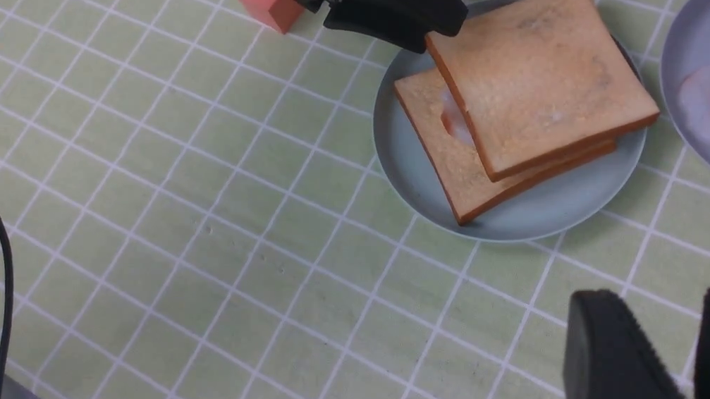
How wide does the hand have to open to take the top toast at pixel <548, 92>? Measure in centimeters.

10.9 centimetres.

